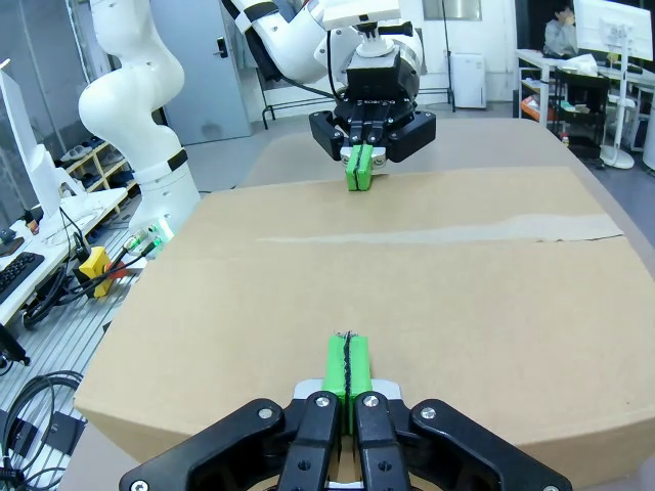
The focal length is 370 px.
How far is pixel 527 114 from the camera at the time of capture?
9.201ft

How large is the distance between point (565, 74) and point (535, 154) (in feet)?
7.45

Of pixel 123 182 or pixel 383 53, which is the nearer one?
pixel 383 53

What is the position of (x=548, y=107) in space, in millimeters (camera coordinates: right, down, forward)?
(1719, -1146, 2394)

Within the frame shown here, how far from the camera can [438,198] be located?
27.0cm

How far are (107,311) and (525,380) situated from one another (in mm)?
719

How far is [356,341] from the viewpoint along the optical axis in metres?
0.14

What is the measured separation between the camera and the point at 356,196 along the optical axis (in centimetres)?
29.4

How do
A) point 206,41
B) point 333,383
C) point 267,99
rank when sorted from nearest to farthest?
point 333,383
point 206,41
point 267,99

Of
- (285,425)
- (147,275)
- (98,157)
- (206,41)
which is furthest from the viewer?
(206,41)

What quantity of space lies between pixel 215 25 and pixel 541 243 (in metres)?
3.84

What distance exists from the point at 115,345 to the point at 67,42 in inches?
149.03

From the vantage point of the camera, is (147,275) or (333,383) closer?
(333,383)

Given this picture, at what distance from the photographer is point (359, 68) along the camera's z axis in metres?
0.33

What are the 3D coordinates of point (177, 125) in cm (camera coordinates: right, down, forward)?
(-170.3, -145.2, 377.6)

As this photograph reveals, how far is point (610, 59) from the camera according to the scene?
2097 millimetres

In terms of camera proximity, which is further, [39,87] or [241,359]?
[39,87]

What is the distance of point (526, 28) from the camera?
2961 mm

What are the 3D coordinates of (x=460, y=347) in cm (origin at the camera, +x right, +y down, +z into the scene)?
(6.0, 4.2, 15.8)

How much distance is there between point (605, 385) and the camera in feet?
0.40

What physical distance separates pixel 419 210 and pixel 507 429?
17.2 cm

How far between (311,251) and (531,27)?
13.623 ft

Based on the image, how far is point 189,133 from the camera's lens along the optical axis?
12.555 ft
